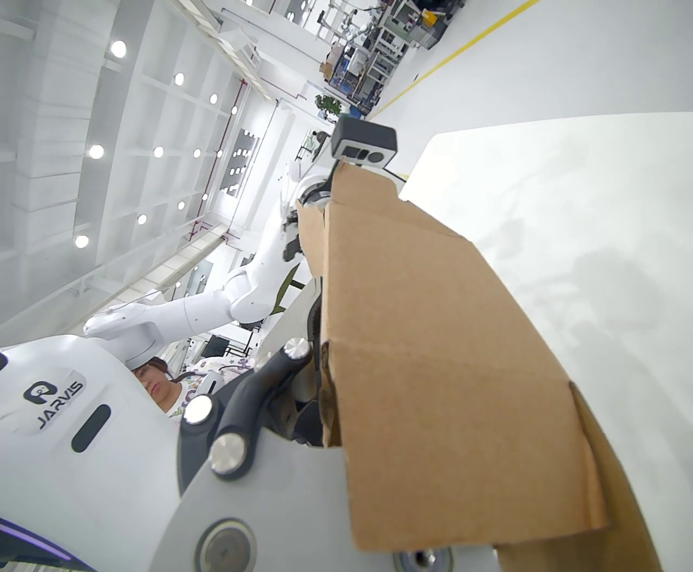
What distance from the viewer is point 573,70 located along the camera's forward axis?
1.003 metres

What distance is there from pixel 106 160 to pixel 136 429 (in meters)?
5.211

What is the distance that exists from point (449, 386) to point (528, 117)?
1.542m

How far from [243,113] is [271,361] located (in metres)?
7.026

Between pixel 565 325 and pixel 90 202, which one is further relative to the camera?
pixel 90 202

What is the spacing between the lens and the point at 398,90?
328.1 centimetres

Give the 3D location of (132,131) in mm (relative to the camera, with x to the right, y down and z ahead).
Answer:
(-3381, -2210, 3942)

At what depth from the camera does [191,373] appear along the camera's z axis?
995 mm

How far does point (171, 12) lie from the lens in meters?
3.352

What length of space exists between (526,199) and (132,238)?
6.457 metres

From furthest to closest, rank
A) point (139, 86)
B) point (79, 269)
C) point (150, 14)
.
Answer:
point (79, 269) → point (139, 86) → point (150, 14)

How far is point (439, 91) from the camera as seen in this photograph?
82.08 inches

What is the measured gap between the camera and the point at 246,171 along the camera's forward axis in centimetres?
585.7

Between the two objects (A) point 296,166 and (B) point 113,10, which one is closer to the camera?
(A) point 296,166

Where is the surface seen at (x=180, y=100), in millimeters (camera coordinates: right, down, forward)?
(-2931, -3036, 4472)

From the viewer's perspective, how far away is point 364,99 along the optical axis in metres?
4.189

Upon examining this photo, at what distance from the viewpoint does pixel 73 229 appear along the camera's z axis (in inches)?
151.78

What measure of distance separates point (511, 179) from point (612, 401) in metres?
0.284

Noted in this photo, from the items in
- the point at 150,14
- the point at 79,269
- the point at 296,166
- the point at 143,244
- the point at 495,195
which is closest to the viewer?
the point at 495,195

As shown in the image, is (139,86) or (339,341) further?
(139,86)

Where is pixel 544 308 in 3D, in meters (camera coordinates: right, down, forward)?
(0.199, 0.039, 0.245)

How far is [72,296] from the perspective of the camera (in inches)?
160.96

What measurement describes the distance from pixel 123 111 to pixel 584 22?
5.224 m
